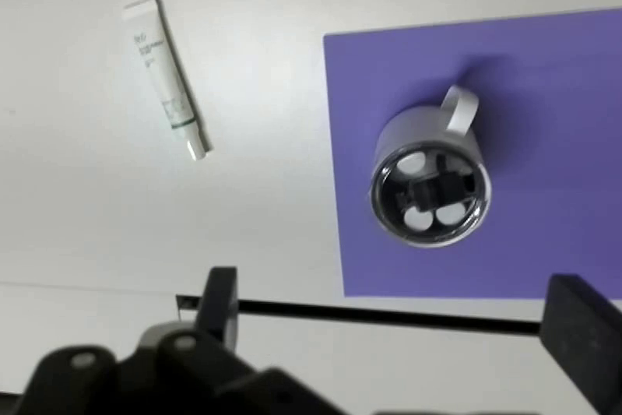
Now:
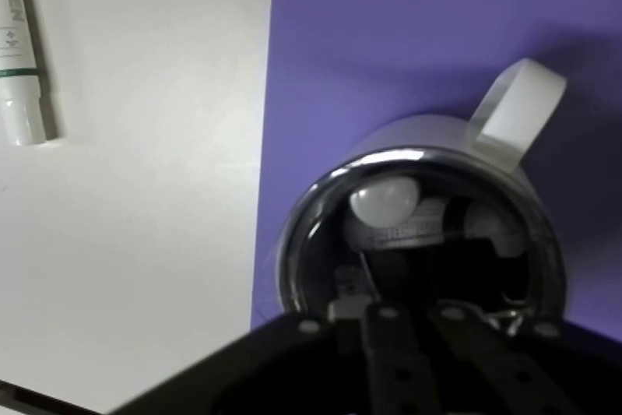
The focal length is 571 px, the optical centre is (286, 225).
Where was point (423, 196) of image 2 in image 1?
[426, 157]
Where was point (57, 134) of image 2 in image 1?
[209, 148]
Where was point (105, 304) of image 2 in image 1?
[250, 239]
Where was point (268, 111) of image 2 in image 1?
[332, 117]
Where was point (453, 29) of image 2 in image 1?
[423, 63]
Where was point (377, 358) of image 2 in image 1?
on the gripper
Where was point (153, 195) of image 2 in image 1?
[271, 173]
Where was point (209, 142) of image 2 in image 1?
[300, 139]
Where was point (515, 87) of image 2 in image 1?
[458, 106]
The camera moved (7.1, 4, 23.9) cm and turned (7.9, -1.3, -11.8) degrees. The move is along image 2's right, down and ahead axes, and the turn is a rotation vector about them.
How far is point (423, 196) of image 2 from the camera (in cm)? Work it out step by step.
Match in image 1: (426, 157)
Lens distortion: small
With the camera's turn undone = (426, 157) rotated by (-7.9, 1.3, 11.8) degrees = (442, 267)
Disparity in y = 267 - 196 = 71 px
Pixels from centre = 267 - 225 = 42 px
Depth = (focal length · move down - pixels from centre · move ahead) / disparity = (571 · 4 - 42 · 23.9) / 71 = (2284 - 1003.8) / 71 = 1280.2 / 71 = 18.0 cm
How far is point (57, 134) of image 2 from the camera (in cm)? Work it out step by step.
Match in image 1: (209, 148)
Lens distortion: small
With the camera's turn undone = (209, 148) rotated by (-7.9, 1.3, 11.8) degrees = (232, 214)
Disparity in x = 232 - 57 = 175 px
Pixels from centre = 232 - 286 = -54 px
Depth = (focal length · move right - pixels from centre · move ahead) / disparity = (571 · 7.1 - (-54) · 23.9) / 175 = (4054.1 - (-1290.6)) / 175 = 5344.7 / 175 = 30.5 cm
